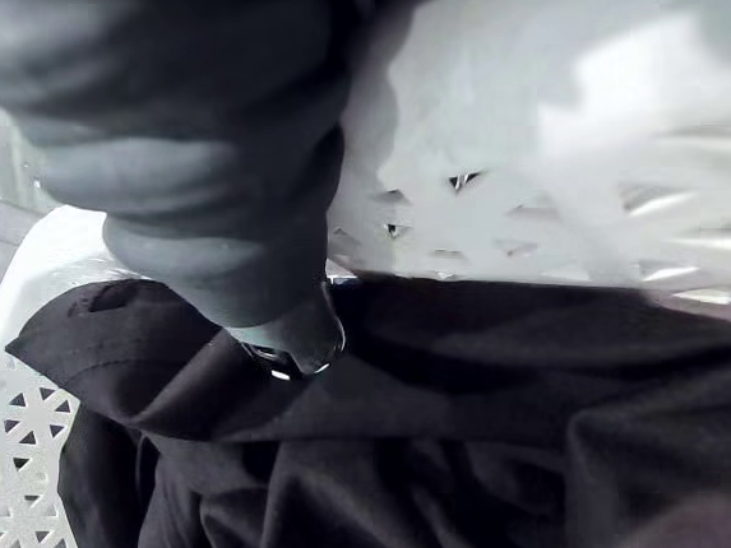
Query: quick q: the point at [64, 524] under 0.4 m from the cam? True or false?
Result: true
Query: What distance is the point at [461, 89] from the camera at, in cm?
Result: 6 cm
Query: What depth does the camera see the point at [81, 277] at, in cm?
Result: 14 cm
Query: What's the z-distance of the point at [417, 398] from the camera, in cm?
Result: 9 cm
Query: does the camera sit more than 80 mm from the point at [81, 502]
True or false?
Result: true
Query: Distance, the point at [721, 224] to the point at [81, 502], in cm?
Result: 22 cm
